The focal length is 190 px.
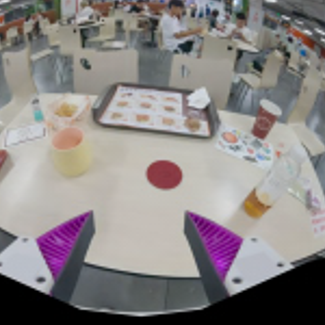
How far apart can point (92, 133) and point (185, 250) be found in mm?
423

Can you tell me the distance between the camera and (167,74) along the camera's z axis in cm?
277.8

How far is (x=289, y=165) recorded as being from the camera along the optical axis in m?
0.30

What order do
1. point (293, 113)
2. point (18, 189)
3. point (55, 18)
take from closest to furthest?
point (18, 189)
point (293, 113)
point (55, 18)

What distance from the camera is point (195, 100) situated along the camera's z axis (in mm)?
698

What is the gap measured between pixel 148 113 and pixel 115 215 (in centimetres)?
37.8

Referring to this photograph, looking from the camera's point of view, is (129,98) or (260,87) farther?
(260,87)

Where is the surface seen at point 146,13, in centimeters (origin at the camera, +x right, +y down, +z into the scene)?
(-28.1, -347.3, 344.4)

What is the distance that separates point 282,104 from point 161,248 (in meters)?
3.48

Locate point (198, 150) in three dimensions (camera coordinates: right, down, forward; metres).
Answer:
(0.106, -0.034, 0.550)

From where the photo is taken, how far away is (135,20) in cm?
307.7

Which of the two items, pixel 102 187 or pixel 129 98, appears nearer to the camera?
pixel 102 187

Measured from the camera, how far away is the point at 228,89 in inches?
37.55

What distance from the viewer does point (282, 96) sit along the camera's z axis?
10.140 feet

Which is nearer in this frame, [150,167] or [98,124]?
[150,167]

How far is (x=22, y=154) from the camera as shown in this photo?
1.463 feet

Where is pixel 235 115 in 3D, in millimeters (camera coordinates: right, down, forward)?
(296, -179, 708)

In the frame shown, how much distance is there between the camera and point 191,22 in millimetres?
3535

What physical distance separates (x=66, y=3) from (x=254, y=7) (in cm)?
691.9

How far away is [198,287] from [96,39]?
3.62 m

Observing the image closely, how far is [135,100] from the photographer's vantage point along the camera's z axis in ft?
2.24

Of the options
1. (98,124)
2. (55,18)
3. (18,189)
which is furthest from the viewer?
(55,18)

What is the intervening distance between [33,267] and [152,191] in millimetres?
376
